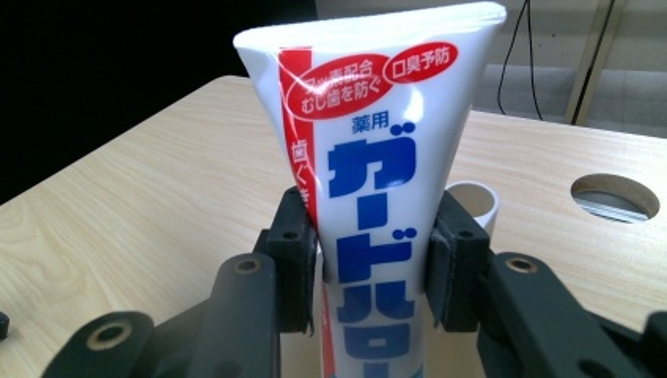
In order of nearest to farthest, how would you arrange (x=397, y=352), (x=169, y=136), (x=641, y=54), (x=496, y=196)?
(x=397, y=352) → (x=496, y=196) → (x=169, y=136) → (x=641, y=54)

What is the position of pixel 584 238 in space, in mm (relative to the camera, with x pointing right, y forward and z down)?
(164, 221, 33)

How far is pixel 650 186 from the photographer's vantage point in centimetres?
24.0

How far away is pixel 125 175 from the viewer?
1.299 ft

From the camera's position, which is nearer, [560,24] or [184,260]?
[184,260]

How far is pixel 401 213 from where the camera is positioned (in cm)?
7.9

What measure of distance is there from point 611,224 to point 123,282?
0.36 meters

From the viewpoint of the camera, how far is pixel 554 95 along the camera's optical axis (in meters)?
1.25

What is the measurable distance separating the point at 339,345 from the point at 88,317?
25.0 cm

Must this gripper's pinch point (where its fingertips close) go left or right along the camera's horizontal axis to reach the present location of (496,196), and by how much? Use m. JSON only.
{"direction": "right", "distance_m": 0.054}

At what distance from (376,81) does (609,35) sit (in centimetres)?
135.7

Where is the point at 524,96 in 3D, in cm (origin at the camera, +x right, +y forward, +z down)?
(73.8, 130.9, -35.2)

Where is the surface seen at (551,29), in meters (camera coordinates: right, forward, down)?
(0.713, 1.107, -0.520)

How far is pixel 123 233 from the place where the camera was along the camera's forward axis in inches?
12.45

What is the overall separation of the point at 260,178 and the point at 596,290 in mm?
275

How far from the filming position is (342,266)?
8.3cm

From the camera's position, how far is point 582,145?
0.931ft

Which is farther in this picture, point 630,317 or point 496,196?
point 630,317

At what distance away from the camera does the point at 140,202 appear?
1.148ft

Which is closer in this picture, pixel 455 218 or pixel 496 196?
pixel 455 218

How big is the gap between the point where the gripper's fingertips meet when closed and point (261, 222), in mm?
193

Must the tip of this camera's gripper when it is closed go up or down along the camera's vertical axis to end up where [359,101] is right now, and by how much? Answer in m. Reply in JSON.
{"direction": "up", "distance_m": 0.024}

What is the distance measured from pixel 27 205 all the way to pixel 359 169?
1.566 ft

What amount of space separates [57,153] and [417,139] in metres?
0.91

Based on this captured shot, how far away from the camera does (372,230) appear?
0.08m

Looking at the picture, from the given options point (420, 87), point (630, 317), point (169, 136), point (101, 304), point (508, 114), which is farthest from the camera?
point (508, 114)

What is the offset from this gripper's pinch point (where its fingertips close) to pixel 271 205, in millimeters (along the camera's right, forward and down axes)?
(-64, 193, 9)
